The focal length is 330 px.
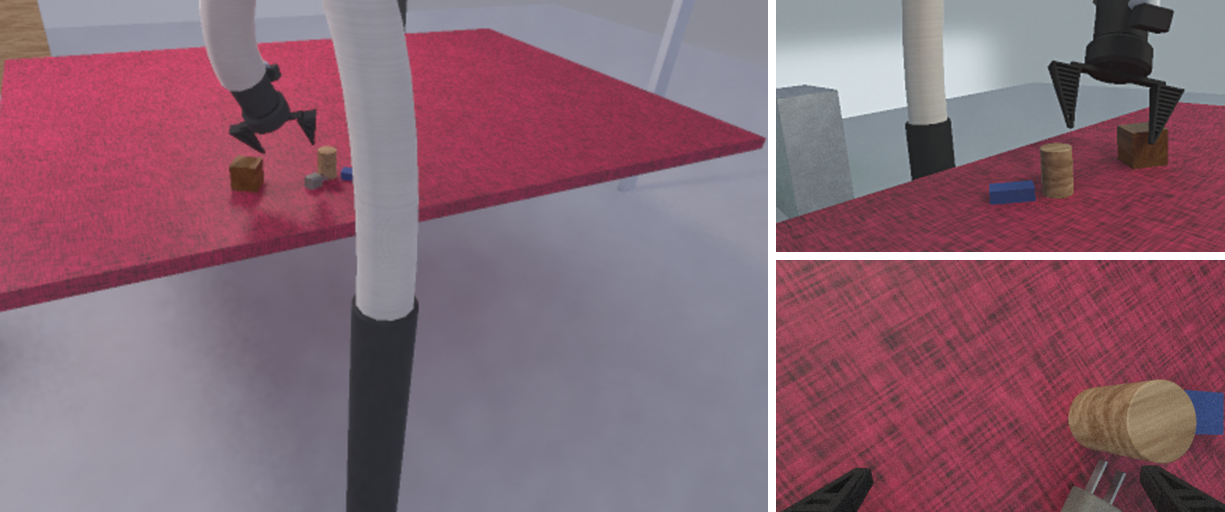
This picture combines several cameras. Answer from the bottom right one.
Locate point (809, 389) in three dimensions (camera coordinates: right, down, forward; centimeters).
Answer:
(-8.6, 0.1, 15.4)

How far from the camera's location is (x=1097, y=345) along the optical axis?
19.4 cm

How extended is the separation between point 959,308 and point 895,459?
0.081 m

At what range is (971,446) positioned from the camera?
0.171 m

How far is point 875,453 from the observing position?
0.521ft

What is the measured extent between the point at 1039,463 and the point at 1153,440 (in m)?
0.063

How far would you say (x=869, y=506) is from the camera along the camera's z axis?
0.513ft

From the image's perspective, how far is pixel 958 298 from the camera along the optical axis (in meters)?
0.174

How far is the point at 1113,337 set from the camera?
19.7 centimetres

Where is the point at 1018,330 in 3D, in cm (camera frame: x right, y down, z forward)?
(1.0, -3.0, 18.2)

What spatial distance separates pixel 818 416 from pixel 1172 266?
8.69 inches

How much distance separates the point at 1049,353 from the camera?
185 millimetres

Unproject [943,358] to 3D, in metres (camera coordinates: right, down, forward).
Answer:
(-0.029, -0.014, 0.170)

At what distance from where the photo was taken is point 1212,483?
8.21 inches

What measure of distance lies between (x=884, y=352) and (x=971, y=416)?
5.3 cm

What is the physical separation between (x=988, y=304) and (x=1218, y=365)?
0.517 ft

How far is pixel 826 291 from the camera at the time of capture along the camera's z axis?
158 mm
